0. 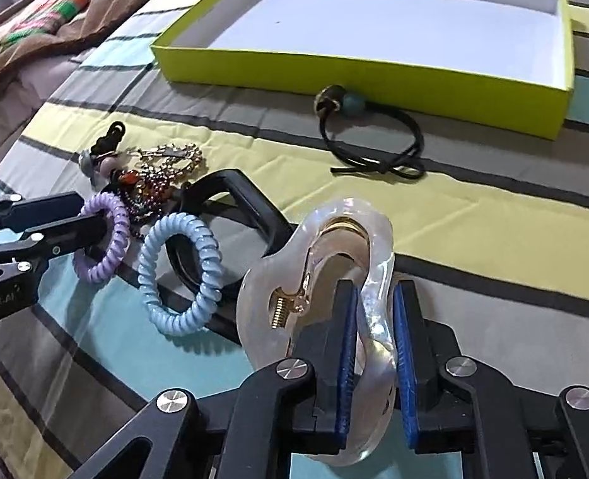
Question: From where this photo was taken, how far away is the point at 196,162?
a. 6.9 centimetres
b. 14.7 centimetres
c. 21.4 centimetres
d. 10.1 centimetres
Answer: c

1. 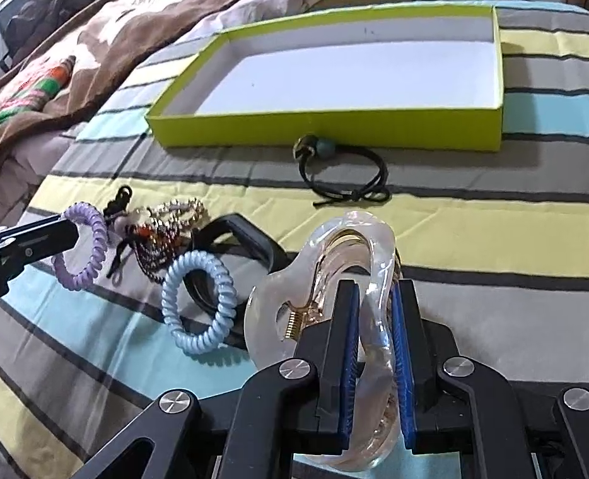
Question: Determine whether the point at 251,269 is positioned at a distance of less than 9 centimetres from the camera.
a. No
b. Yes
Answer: a

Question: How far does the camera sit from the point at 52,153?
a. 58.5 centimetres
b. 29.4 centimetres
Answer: a

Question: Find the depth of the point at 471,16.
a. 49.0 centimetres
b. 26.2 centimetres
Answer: b

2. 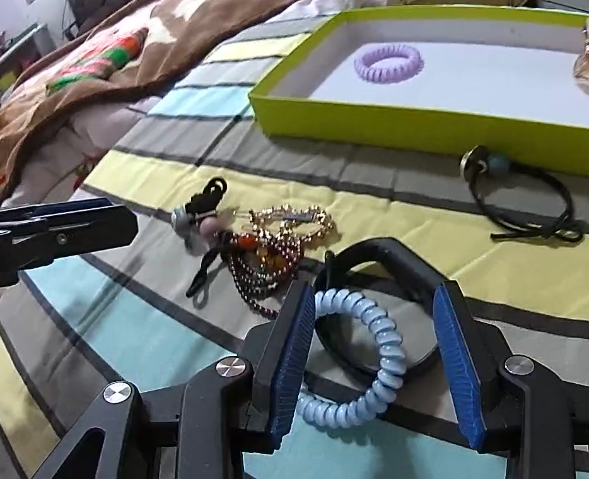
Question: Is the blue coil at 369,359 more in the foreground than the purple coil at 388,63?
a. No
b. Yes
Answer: b

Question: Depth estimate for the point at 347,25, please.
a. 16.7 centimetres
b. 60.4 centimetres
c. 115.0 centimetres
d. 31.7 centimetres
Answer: d

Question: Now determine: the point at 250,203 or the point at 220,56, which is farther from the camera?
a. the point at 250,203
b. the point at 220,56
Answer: b

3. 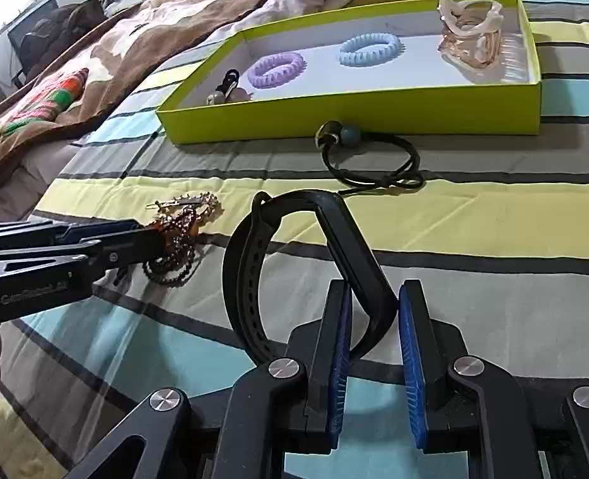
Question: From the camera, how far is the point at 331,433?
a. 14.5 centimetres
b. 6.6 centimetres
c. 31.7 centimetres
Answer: b

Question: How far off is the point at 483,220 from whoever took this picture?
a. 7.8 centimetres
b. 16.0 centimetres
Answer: b

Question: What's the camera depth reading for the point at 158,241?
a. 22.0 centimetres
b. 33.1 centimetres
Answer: a

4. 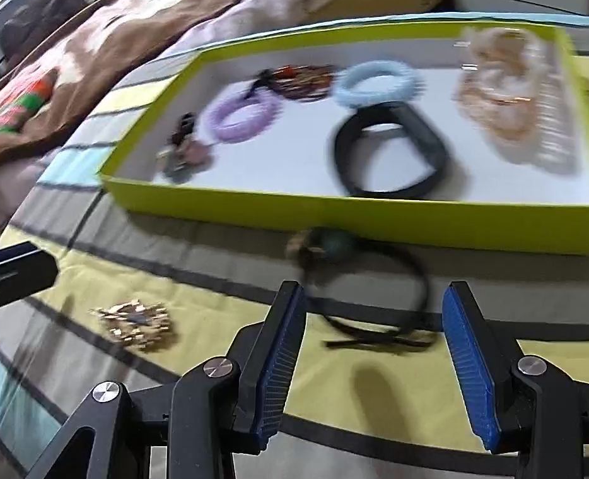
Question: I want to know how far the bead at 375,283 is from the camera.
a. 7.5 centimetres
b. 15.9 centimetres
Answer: b

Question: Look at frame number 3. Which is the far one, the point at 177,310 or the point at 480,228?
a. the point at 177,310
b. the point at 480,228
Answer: a

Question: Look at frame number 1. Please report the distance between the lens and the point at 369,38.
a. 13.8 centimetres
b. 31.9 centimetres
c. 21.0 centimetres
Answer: b

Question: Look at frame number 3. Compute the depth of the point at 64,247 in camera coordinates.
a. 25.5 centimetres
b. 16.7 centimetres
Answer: b

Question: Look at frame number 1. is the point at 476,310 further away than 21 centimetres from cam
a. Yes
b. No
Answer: b

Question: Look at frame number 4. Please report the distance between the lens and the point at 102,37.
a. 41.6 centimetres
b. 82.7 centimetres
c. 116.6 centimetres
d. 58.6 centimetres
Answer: b

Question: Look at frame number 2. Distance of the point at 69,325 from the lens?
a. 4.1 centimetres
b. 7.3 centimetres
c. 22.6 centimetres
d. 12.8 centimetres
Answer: c

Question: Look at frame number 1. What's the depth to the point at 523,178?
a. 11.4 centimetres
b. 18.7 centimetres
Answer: b

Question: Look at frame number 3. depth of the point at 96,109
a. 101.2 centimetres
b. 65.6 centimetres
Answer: b

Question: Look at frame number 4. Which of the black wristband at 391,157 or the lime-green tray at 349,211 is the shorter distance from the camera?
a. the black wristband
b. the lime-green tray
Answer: b

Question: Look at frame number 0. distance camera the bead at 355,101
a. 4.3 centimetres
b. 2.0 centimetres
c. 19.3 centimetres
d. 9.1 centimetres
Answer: c

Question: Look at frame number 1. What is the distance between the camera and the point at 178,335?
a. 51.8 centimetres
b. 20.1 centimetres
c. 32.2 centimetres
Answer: b

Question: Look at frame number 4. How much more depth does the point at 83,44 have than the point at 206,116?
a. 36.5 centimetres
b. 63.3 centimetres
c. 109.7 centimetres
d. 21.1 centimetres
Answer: b

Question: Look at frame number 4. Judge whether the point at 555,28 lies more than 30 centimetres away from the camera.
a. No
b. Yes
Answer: a

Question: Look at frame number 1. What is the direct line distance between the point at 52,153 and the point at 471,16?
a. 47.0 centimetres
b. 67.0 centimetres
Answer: b

